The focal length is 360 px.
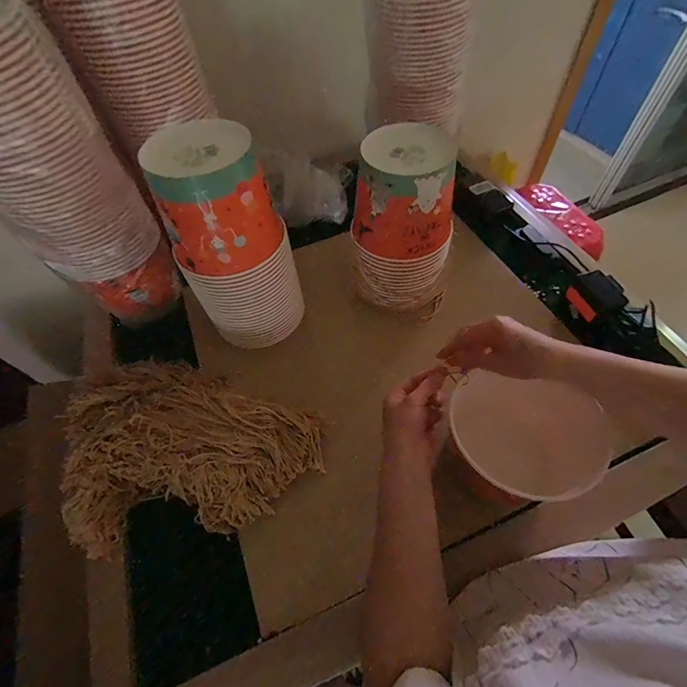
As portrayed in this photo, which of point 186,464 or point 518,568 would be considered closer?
point 518,568

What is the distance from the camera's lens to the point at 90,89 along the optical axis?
1.652 ft

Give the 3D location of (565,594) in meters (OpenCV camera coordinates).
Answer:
(0.202, 0.228, 0.328)

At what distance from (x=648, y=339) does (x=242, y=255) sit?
612 mm

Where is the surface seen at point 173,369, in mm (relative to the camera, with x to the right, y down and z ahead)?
(-269, 41, 570)

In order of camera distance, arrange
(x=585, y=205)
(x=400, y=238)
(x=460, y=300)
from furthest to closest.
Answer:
(x=585, y=205) → (x=460, y=300) → (x=400, y=238)

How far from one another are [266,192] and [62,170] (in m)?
0.240

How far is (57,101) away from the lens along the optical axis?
39.8 centimetres

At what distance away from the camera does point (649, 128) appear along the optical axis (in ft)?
5.716

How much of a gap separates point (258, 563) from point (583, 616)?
1.104 ft

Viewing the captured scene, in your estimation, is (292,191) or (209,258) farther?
(292,191)

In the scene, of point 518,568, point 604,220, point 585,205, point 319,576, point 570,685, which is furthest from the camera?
point 604,220

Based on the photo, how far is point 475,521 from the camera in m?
0.458

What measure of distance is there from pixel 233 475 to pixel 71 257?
0.387 m

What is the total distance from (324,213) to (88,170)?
0.421m

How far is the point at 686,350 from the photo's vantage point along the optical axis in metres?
0.585

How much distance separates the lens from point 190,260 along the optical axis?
0.468 metres

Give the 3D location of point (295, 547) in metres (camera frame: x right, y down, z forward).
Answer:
(-0.061, 0.258, 0.455)

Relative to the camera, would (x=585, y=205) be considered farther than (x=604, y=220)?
No

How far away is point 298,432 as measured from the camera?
50.4cm

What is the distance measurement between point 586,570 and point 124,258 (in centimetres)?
68.1

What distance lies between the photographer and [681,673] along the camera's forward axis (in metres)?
0.214

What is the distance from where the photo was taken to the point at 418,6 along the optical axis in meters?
0.542
